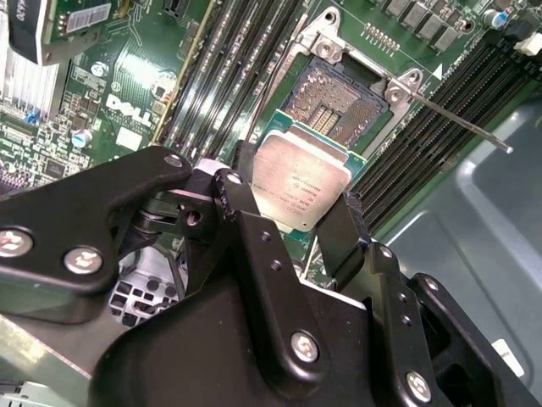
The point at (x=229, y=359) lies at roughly 6 cm from the camera.
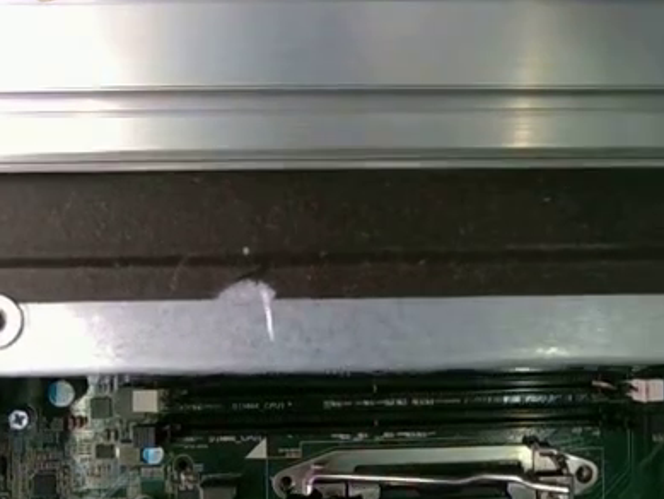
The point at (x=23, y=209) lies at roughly 6 cm from the camera.
